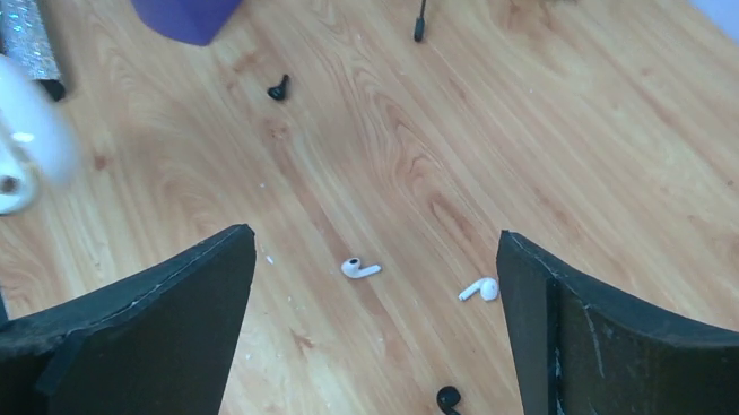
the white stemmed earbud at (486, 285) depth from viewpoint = 0.389 m
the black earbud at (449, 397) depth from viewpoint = 0.359 m
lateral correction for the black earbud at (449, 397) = right
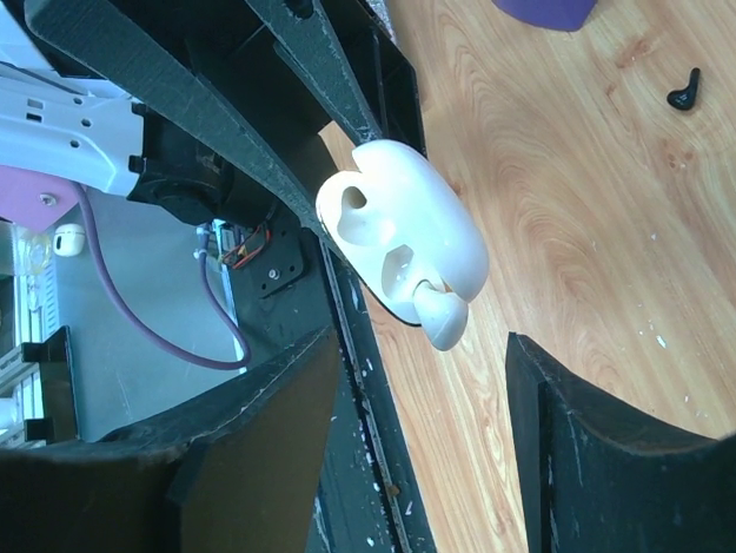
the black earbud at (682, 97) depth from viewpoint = 0.338 m
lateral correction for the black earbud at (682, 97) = right
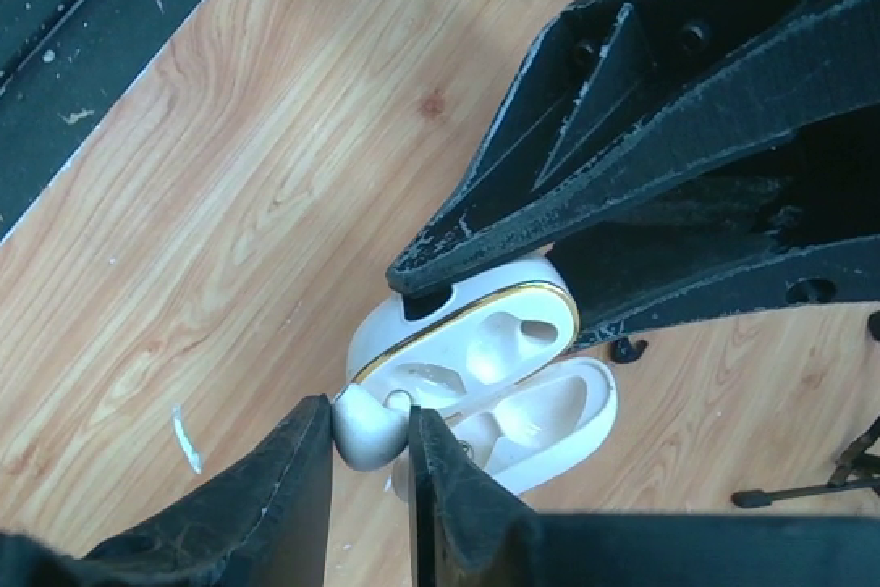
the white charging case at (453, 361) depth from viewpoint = 0.145 m
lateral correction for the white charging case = right
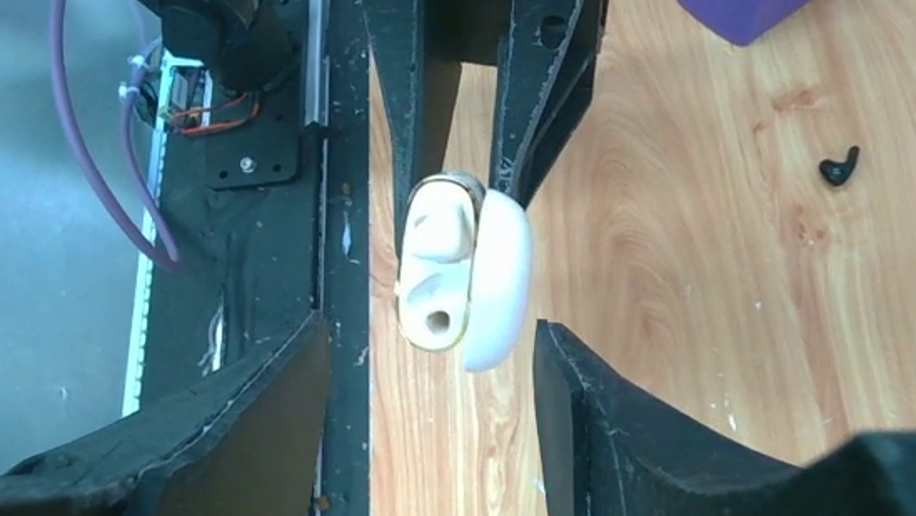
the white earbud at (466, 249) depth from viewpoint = 0.202 m
